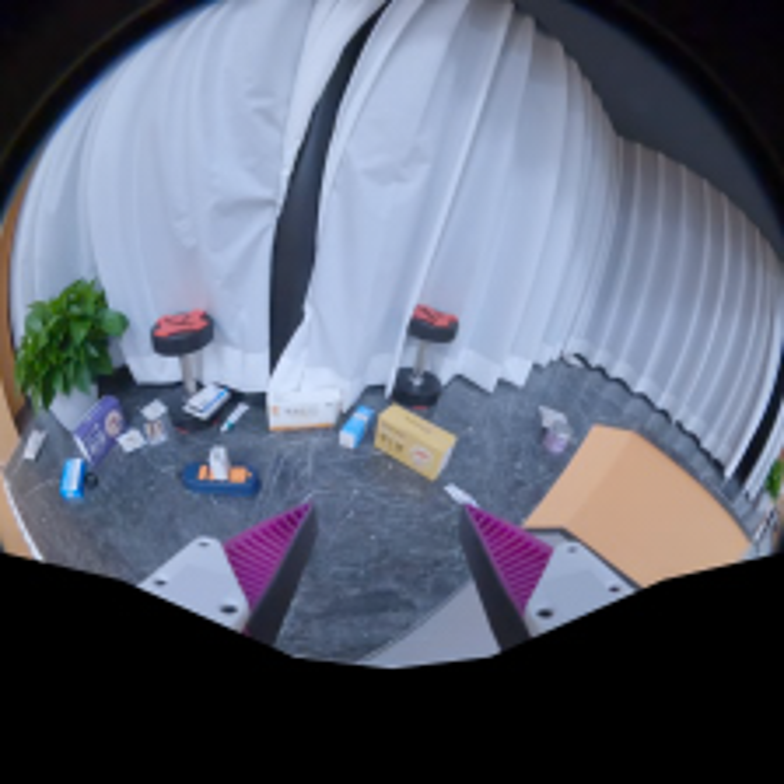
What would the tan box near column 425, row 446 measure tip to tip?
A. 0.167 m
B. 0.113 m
A. 0.167 m
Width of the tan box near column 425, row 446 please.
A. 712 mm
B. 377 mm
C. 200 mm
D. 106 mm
D. 106 mm
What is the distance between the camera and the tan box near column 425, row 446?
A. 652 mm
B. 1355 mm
A. 652 mm
